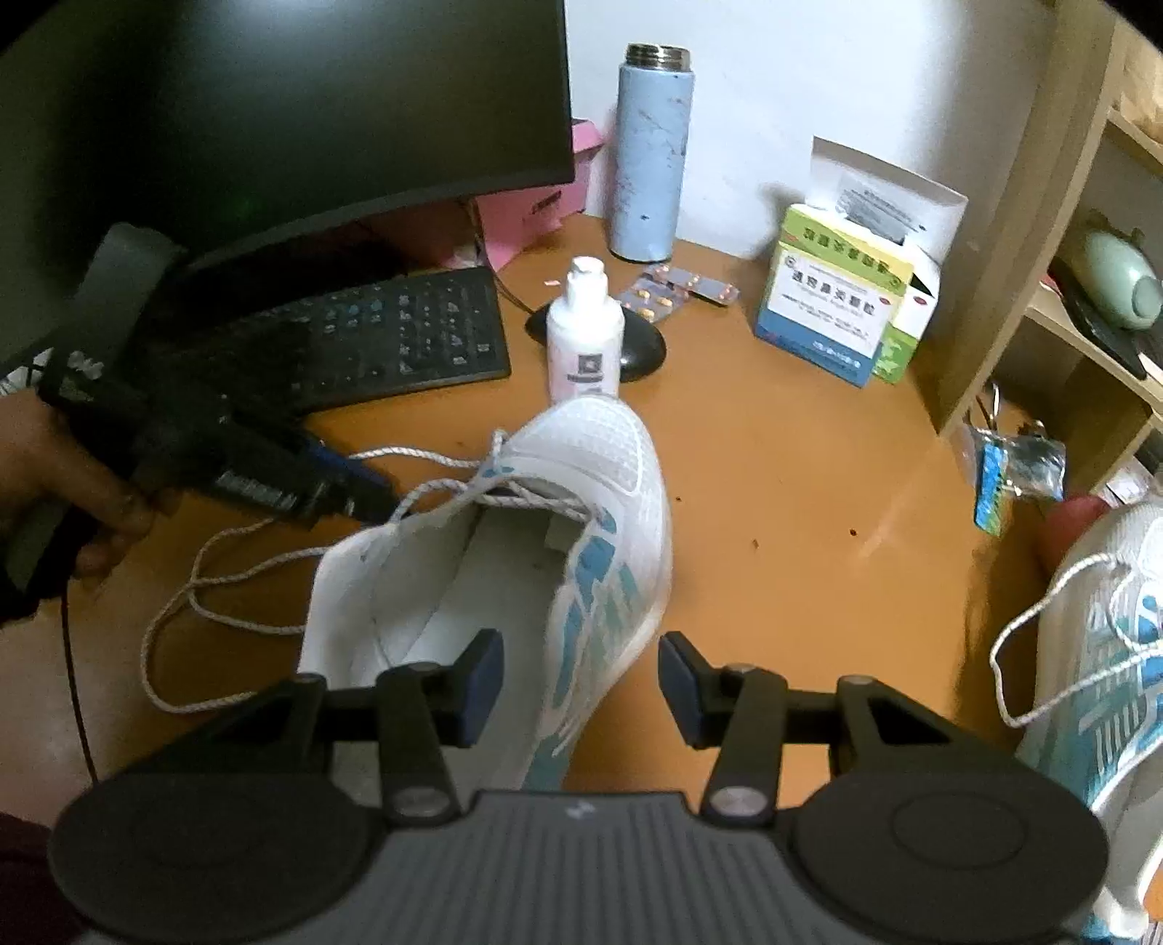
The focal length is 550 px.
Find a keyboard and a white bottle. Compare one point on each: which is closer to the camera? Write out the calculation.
Keyboard: at (379, 342), depth: about 36.9 cm
White bottle: at (586, 342), depth: about 29.6 cm
Comparison: 29.6 < 36.9
Closer to the camera: white bottle
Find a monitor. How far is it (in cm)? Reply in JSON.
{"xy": [291, 110], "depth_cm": 24.1}
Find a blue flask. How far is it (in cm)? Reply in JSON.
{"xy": [651, 153], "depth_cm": 38.6}
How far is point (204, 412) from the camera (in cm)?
19.5
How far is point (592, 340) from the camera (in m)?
0.29
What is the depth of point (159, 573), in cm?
27.6
